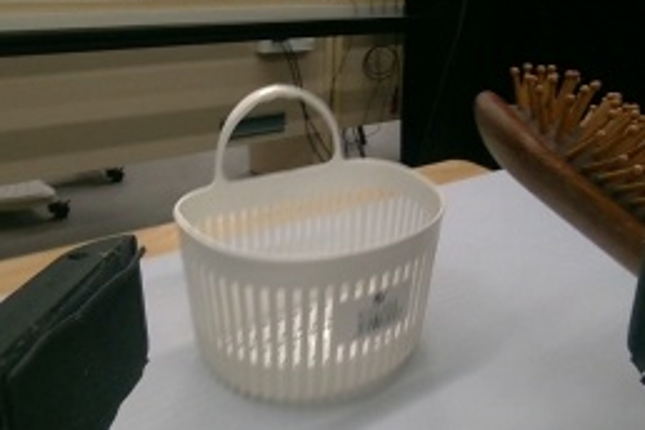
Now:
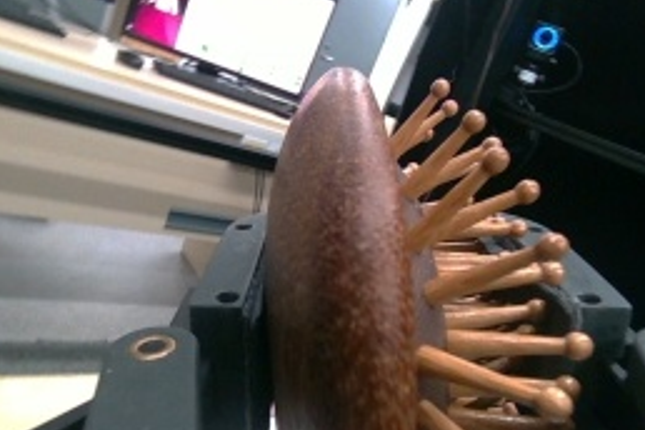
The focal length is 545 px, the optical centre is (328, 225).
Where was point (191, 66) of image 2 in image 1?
out of view
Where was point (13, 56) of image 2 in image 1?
[21, 16]
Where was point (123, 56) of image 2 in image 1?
out of view
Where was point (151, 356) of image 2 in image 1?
on the gripper
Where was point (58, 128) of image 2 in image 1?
[90, 75]
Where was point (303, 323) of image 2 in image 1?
on the gripper
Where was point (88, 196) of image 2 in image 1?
[143, 132]
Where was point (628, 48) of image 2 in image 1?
out of view
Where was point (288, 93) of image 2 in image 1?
out of view
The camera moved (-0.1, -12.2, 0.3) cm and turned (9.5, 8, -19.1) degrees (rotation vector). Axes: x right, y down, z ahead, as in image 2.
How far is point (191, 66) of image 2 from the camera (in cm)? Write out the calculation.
Same point in image 1: out of view, so can't triangulate
Depth ≈ 171.8 cm
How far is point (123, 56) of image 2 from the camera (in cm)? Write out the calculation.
Same point in image 1: out of view, so can't triangulate
Depth ≈ 143.4 cm
